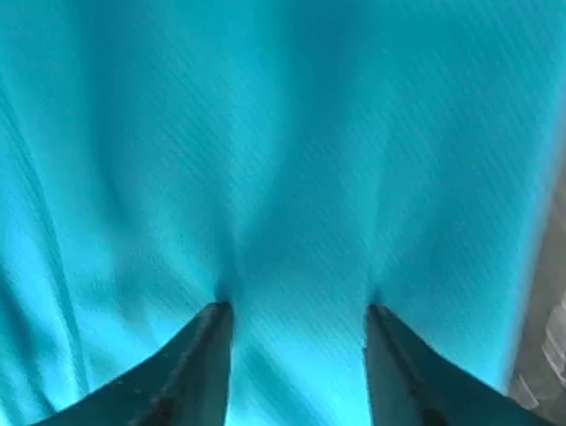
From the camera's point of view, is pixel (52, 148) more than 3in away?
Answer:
yep
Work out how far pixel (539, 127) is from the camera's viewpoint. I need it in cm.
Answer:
12.5cm
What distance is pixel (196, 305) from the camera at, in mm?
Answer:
151mm
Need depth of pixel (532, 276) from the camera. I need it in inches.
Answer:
5.5in
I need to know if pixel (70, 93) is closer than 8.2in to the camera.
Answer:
yep
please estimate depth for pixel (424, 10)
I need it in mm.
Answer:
118mm
